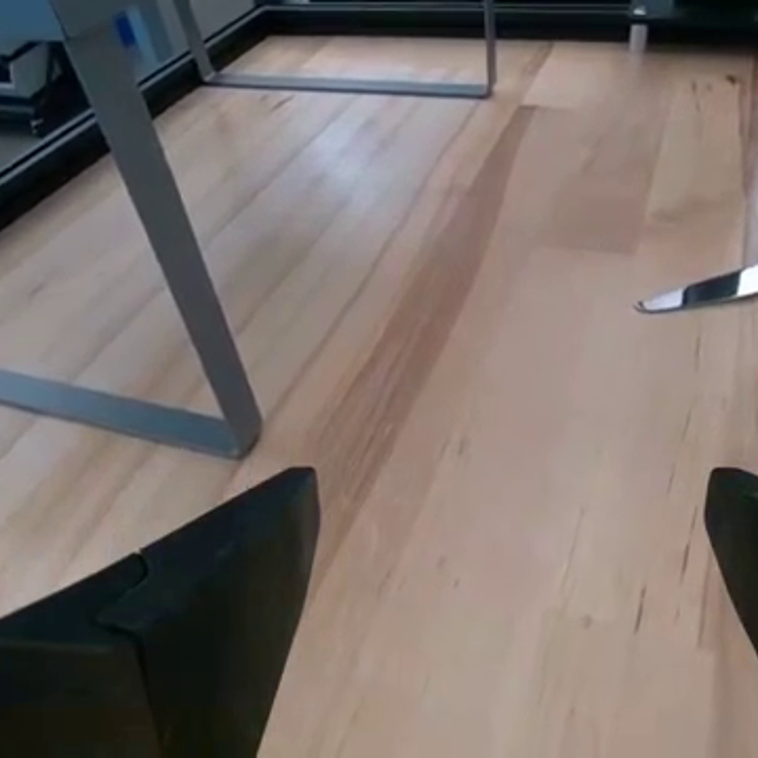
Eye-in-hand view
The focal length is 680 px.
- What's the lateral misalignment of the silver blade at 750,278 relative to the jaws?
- right 11.3 cm
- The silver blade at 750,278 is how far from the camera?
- 28.7 cm
